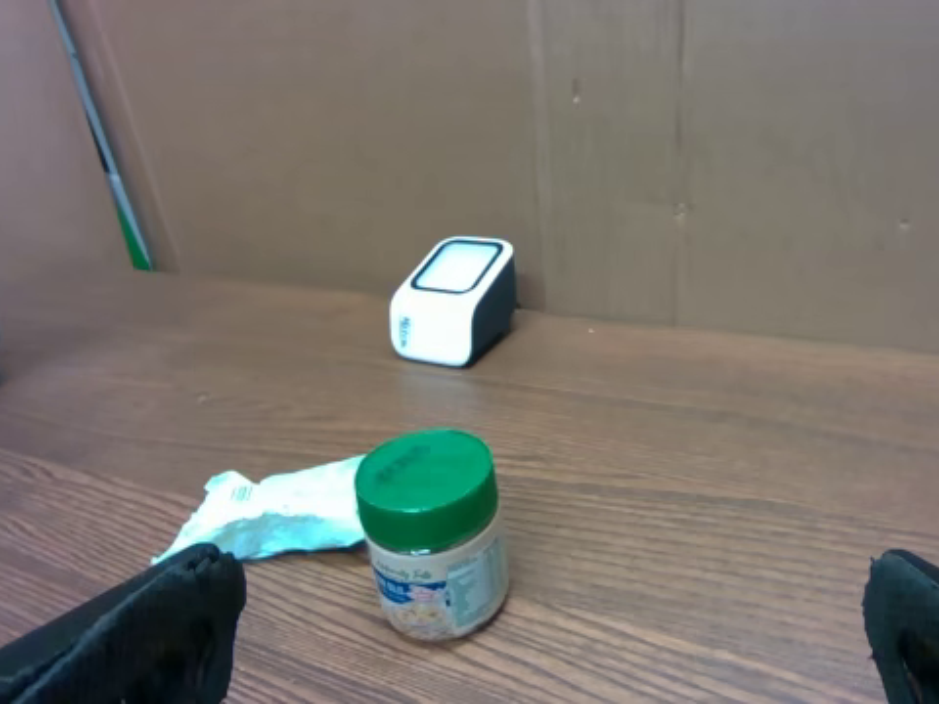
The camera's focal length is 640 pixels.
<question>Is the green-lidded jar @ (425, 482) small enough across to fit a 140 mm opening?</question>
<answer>Yes.</answer>
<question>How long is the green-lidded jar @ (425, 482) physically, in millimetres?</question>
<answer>100 mm.</answer>
